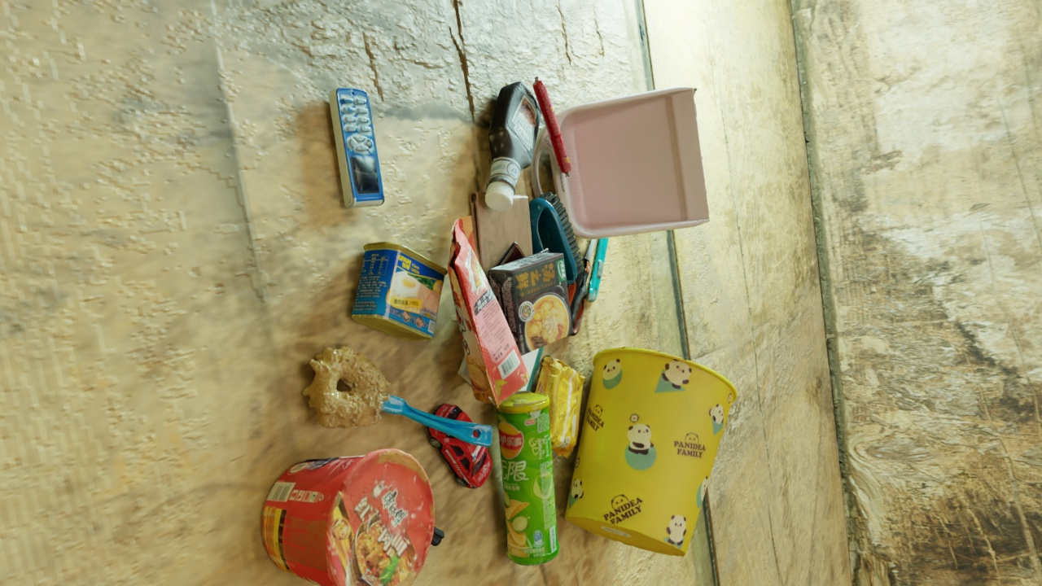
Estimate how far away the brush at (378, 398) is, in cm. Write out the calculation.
Edges: (308, 404), (491, 427)
True size across the view ≈ 19.7 cm
Apparent size = √((491 − 308)² + (427 − 404)²) = 184 px
Focal length ≈ 750 px
Depth = focal length × true size / apparent size = 750 × 19.7 / 184 = 80.3 cm
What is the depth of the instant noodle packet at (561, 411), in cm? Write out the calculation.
Edges: (564, 362), (553, 451)
True size across the view ≈ 13.1 cm
Apparent size = √((564 − 553)² + (451 − 362)²) = 90 px
Depth = focal length × true size / apparent size = 750 × 13.1 / 90 = 109.2 cm
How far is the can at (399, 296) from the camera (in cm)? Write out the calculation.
Edges: (406, 247), (389, 334)
True size across the view ≈ 9.6 cm
Apparent size = √((406 − 389)² + (334 − 247)²) = 89 px
Depth = focal length × true size / apparent size = 750 × 9.6 / 89 = 80.9 cm
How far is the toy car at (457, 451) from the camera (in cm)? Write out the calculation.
Edges: (433, 410), (484, 482)
True size across the view ≈ 10.7 cm
Apparent size = √((484 − 433)² + (482 − 410)²) = 88 px
Depth = focal length × true size / apparent size = 750 × 10.7 / 88 = 91.2 cm
